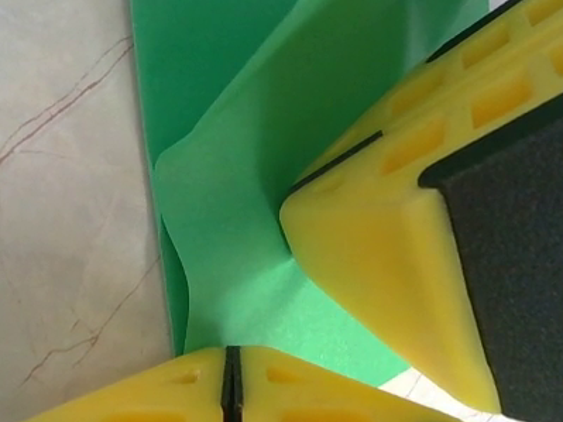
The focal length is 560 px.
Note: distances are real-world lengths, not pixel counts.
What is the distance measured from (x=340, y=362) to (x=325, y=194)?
0.046m

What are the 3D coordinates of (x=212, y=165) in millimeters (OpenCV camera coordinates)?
(-11, -7, 87)

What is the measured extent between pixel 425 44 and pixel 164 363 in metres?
0.082

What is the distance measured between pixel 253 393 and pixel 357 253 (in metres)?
0.023

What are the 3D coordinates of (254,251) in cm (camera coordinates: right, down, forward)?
(-0.5, 0.7, 9.6)

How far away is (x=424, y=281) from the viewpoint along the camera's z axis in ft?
0.227

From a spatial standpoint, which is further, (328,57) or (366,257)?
(328,57)

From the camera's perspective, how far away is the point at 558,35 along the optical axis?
2.76 inches

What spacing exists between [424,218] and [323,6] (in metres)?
0.051

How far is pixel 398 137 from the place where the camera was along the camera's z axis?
0.263ft

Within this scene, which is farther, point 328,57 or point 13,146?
point 328,57

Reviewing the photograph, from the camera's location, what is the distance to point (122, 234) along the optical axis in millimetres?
80

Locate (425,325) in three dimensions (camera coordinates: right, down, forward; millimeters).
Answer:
(18, 14, 74)

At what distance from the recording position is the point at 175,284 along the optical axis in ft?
0.286

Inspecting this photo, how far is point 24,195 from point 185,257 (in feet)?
0.088

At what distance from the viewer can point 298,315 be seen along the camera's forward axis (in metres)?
0.105

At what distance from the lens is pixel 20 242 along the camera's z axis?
2.78 inches

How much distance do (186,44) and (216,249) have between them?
0.033m

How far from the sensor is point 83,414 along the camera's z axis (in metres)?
0.067

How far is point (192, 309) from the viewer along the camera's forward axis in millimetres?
89

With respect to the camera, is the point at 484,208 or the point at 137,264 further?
the point at 137,264
